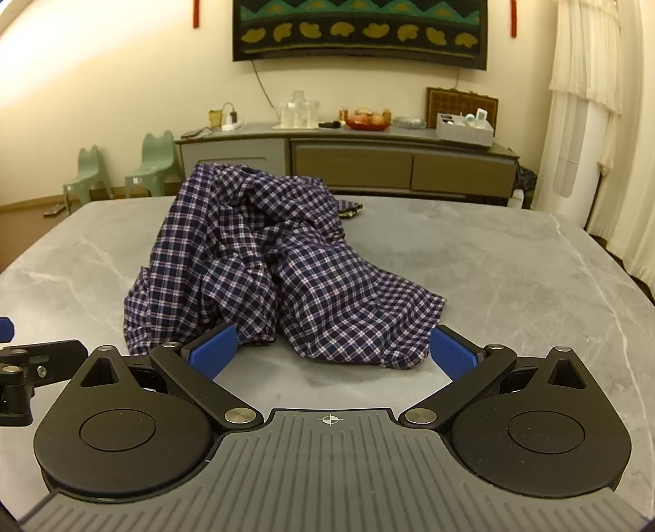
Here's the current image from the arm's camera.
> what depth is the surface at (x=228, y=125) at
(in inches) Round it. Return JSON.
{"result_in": 57}
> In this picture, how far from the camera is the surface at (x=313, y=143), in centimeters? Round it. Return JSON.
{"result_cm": 133}
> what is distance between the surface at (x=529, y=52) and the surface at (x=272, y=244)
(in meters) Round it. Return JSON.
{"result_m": 1.87}
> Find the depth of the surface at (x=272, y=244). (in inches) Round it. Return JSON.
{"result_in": 12}
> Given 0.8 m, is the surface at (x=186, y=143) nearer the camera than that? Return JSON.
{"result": false}
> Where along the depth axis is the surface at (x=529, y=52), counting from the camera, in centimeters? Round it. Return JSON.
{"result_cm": 114}
